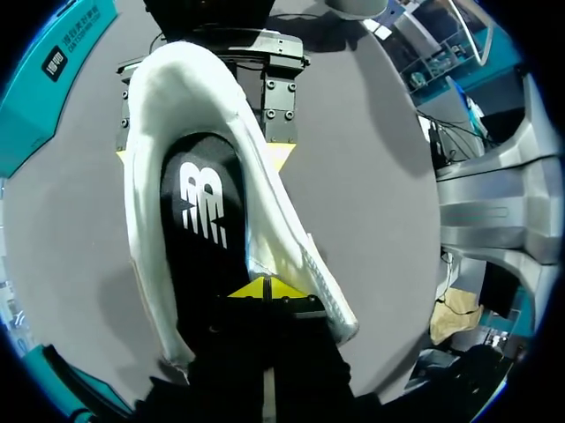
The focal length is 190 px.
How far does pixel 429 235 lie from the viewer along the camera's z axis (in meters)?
0.22

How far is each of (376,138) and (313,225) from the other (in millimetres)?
143

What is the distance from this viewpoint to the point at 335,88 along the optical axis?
0.632 feet

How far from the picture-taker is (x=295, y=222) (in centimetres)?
9.3

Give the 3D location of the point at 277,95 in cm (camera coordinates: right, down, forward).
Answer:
(0.1, -7.4, 10.3)

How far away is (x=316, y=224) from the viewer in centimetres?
17.8

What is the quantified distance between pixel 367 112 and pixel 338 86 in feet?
0.17

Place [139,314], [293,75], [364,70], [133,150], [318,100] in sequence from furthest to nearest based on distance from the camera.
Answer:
[364,70], [318,100], [139,314], [293,75], [133,150]

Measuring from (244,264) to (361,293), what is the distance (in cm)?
14.9

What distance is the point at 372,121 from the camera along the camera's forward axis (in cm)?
20.2

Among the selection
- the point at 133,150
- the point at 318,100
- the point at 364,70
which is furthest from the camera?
the point at 364,70

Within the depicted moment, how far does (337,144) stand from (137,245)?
0.20m

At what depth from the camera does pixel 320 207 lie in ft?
0.59

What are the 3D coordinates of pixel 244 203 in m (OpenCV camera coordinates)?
(-0.020, -0.005, 0.121)

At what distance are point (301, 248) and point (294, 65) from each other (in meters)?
0.11

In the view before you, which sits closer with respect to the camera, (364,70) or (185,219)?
(185,219)

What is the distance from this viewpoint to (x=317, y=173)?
181 millimetres

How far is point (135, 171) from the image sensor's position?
70mm

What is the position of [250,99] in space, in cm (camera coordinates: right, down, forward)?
(-2.7, -11.7, 16.9)

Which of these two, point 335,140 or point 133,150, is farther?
point 335,140

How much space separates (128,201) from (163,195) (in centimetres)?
4.6

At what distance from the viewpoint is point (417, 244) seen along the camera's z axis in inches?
8.40

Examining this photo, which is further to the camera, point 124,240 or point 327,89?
point 327,89
